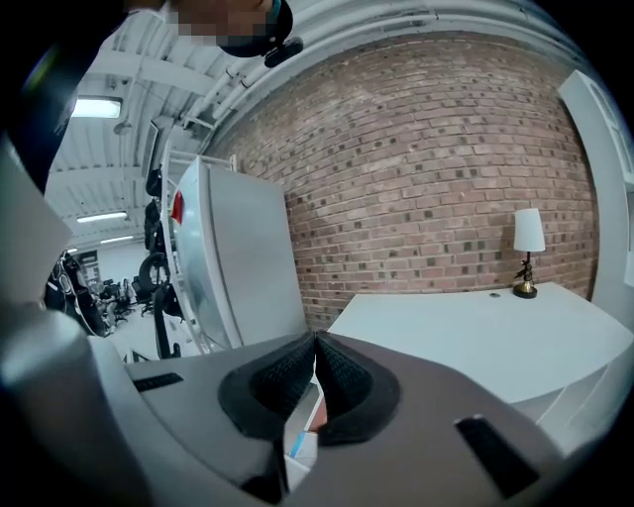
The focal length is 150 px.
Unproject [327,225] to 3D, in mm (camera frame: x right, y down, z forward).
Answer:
(66, -180, 906)

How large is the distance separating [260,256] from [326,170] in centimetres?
64.4

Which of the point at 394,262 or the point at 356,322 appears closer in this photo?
the point at 356,322

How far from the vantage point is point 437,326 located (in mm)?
428

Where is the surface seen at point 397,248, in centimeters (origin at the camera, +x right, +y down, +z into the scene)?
(42.9, -3.4, 73.3)

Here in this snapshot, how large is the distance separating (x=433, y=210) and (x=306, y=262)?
81.7 centimetres

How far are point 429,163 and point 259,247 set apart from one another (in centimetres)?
97.5

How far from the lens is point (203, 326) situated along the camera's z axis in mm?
717

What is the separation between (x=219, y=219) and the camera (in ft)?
1.825

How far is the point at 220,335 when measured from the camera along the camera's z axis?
0.578 meters

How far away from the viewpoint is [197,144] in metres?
1.291

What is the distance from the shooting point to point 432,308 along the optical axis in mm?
546

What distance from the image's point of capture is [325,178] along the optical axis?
2.822 ft

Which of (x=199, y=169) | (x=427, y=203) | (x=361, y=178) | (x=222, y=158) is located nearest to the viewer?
(x=199, y=169)

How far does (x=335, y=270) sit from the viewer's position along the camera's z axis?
3.060 ft

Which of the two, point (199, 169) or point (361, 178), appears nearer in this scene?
point (199, 169)

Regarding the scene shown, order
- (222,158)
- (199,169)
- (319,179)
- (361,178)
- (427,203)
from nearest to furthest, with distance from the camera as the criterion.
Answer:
(199,169) < (427,203) < (361,178) < (319,179) < (222,158)

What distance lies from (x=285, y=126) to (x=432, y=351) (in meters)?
1.520

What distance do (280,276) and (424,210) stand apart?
2.829 feet

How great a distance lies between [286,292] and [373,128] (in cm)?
110.4

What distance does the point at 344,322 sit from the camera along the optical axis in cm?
60.5

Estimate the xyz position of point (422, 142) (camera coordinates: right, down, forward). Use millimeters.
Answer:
(548, -583, 567)

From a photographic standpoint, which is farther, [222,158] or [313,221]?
[222,158]
